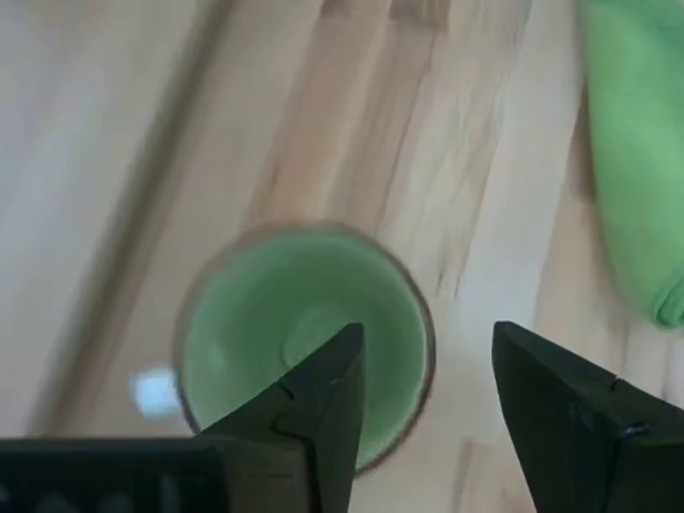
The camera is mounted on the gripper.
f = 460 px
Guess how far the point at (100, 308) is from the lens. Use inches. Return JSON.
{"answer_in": 10.8}
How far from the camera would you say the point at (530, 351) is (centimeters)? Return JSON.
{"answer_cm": 8.3}
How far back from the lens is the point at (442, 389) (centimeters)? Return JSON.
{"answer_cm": 24.9}
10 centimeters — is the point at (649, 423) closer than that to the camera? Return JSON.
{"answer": true}
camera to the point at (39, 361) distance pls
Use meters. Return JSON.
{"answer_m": 0.272}
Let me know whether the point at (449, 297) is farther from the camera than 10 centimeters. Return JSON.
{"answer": true}
